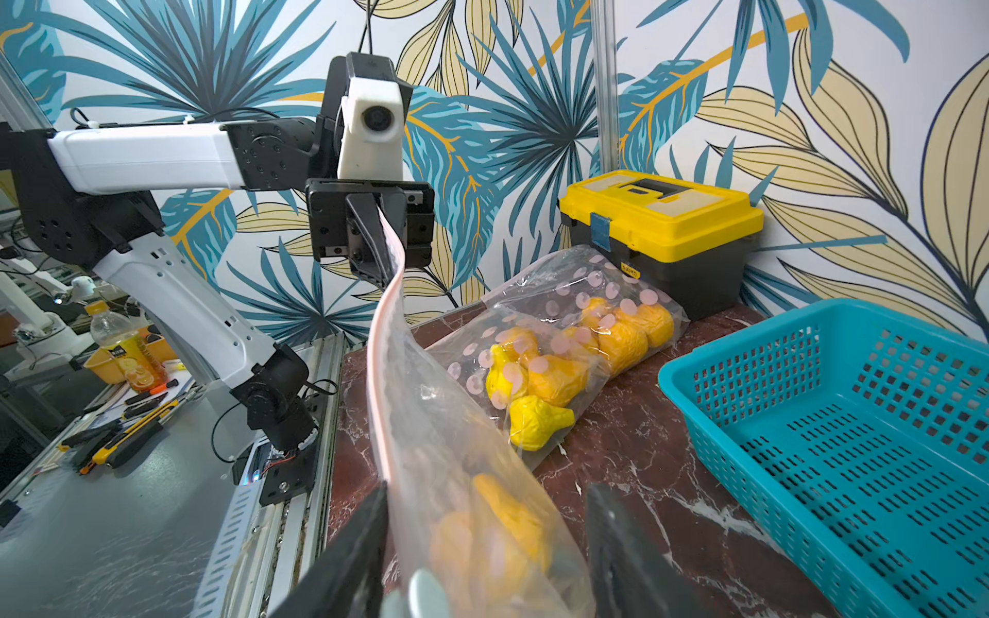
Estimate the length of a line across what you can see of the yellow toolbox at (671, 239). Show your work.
Physical size ≈ 35.8 cm
Endpoints: (561, 200), (743, 265)
Size in pixels = sqrt((743 - 561)^2 + (265 - 200)^2) = 193 px
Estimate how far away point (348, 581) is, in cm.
6.9
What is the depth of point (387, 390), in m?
0.11
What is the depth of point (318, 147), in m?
0.33
